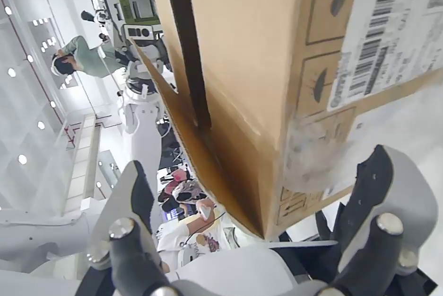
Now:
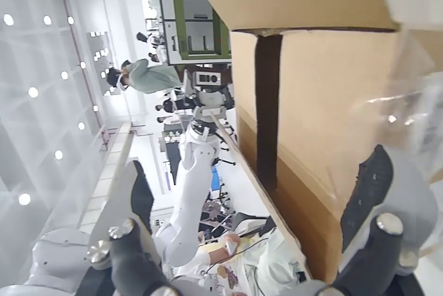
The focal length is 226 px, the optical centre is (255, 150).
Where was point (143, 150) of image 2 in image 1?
[114, 142]
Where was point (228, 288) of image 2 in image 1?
[209, 254]
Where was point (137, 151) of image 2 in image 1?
[108, 143]
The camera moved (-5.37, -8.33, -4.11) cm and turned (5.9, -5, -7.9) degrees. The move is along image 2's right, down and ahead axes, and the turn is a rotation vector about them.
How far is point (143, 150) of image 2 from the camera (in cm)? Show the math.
Same point in image 1: (114, 142)
Lens distortion: small
Without the rotation = (114, 142) rotated by (-5.9, 5, 7.9) degrees = (141, 148)
Disparity in x = 141 - 143 = -2 px, too small to triangulate
Depth ≈ 612.2 cm
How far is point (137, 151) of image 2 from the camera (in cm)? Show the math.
Same point in image 1: (108, 143)
Lens distortion: small
Without the rotation = (108, 143) rotated by (-5.9, 5, 7.9) degrees = (136, 148)
Disparity in y = 148 - 151 = -3 px, too small to triangulate
Depth ≈ 612.1 cm
